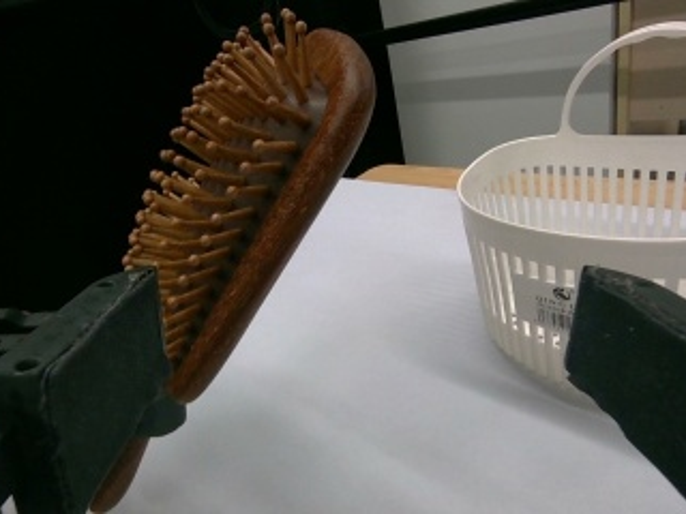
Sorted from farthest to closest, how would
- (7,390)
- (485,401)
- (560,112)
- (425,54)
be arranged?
(425,54), (560,112), (485,401), (7,390)

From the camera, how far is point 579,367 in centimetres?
9.6

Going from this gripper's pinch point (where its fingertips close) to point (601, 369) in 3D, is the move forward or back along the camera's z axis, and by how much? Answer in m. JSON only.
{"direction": "back", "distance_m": 0.023}

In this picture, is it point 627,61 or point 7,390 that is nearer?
point 7,390

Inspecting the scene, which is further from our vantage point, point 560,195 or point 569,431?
point 560,195

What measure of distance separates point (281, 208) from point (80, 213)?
4.081 ft

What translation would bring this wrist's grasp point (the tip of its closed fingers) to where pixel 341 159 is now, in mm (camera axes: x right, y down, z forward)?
(-4, -33, 14)

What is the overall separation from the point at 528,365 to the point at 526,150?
0.134 metres

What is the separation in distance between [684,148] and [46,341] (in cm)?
29.8

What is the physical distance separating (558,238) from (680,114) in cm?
133.1

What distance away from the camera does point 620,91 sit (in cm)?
127.3

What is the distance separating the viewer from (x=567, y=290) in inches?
8.36

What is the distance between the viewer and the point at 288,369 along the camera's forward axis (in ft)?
1.054

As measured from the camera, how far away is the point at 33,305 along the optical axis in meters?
1.136

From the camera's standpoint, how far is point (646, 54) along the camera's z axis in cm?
119.7

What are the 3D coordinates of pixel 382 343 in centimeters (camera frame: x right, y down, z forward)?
(2.7, 6.0, 32.2)

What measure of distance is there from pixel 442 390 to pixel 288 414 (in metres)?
0.094

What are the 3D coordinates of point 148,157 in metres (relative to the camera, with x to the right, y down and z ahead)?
(-0.546, -0.280, 1.283)

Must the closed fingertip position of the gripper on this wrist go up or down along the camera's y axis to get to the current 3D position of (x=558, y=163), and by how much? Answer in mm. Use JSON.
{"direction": "up", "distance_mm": 64}

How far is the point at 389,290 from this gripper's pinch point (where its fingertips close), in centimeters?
26.6

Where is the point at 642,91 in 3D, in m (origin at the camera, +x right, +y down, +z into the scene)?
(0.782, -0.436, 1.248)

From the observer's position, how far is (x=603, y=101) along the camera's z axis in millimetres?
1300

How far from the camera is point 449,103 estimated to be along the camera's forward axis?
159.8 cm

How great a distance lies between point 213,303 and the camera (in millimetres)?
143

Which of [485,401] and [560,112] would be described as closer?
[485,401]

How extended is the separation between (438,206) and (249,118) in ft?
1.186

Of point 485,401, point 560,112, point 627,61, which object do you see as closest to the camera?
point 485,401
